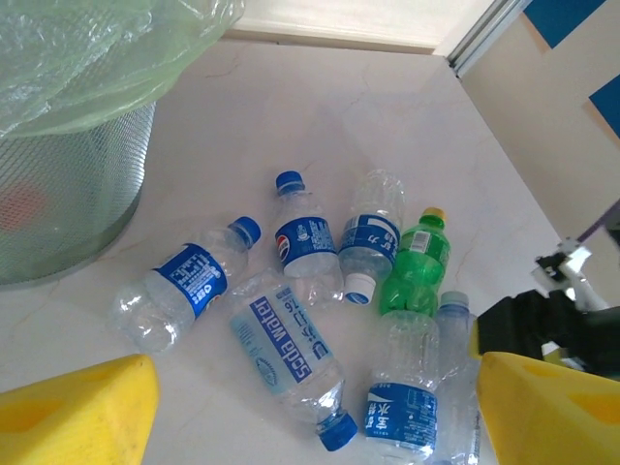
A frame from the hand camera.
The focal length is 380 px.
> Report the distance the blue label at (192, 270) lies ahead of the fingertips along the gripper's heading. Tell me briefly.
Approx. 7.7 inches.
> Which way is the smooth label at (401, 414) from the gripper, left or right? Tell me briefly.
My answer: right.
> how far do the fingers have to go forward to get to the smooth label at (401, 414)
Tell me briefly.
It's 6.2 inches.
> What is the forward (approach-axis) distance from the jaw tips to the white-capped bottle at (371, 236)? Tell me briefly.
Roughly 11.3 inches.
> Must the jaws be moved left so they line up with the blue label at (192, 270)?
Yep.
> Sideways adjustment for the white-capped bottle at (371, 236)? Tell me briefly.
2.3 inches right.
